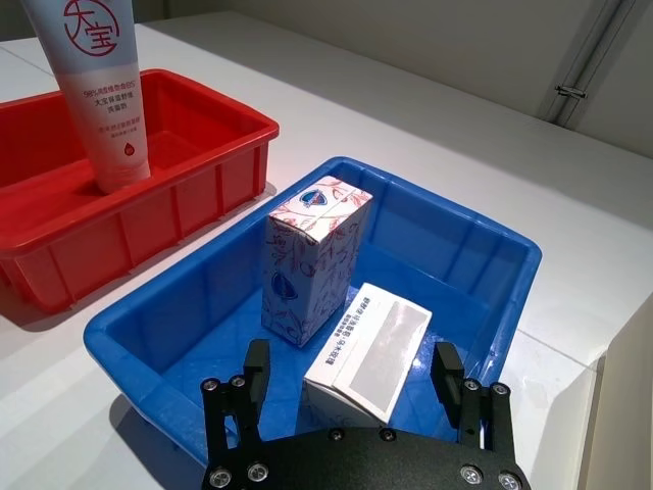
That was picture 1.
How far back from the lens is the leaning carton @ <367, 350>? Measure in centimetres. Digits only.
17.6
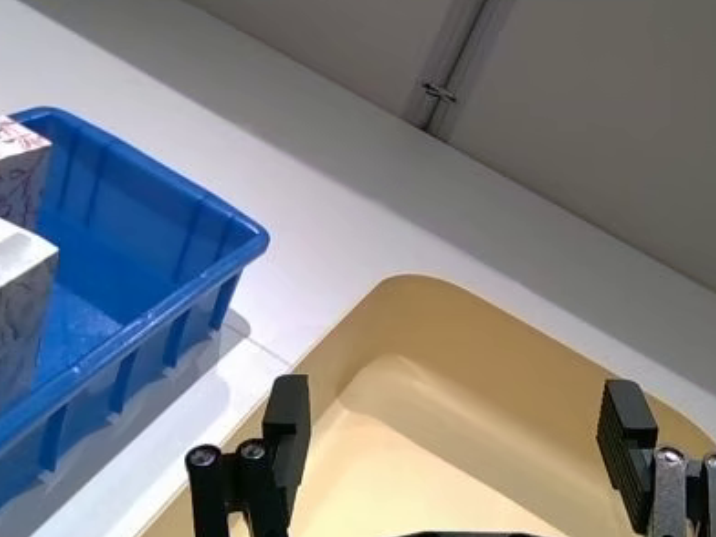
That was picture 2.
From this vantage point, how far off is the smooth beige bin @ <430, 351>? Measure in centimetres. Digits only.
49.8
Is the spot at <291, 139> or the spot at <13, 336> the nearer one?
spot at <13, 336>
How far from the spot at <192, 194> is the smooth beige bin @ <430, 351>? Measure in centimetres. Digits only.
19.0
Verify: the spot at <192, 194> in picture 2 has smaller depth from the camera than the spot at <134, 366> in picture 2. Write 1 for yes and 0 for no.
0
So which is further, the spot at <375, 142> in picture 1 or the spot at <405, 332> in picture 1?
spot at <375, 142> in picture 1
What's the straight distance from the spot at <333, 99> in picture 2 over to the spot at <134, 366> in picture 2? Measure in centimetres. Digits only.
51.9
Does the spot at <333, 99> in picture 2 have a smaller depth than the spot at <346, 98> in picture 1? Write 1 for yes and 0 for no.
0
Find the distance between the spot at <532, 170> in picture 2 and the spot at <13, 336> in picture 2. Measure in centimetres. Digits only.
64.7
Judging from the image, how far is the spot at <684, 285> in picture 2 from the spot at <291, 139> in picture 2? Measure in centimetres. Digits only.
45.7
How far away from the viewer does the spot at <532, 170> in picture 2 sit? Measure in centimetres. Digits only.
85.0
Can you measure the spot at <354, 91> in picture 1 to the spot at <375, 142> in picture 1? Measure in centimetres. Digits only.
14.6
